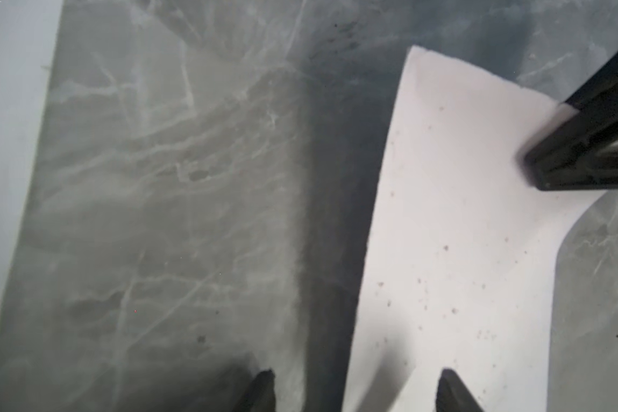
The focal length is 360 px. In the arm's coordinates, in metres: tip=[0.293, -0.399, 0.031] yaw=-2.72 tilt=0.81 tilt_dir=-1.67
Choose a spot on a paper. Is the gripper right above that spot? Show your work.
Paper: at (468, 234)
Going straight down, the gripper lands at: (337, 375)
Offset right in the image ≈ 0.049 m
Offset up in the image ≈ 0.039 m
Image right, in the arm's axes = (cos(yaw), sin(yaw)) = (cos(-2.72), sin(-2.72)) = (-0.912, -0.409)
Image up, in the arm's axes = (-sin(yaw), cos(yaw)) = (0.409, -0.912)
Move = offset right × image right + offset up × image up = 0.049 × (-0.912, -0.409) + 0.039 × (0.409, -0.912) = (-0.029, -0.056) m
Target = tip + move = (0.293, -0.399) + (-0.029, -0.056) = (0.264, -0.455) m
Length of the move = √((-0.029)² + (-0.056)²) = 0.063 m
Lined up (within 0.02 m)? 0.063 ≥ 0.02, so no
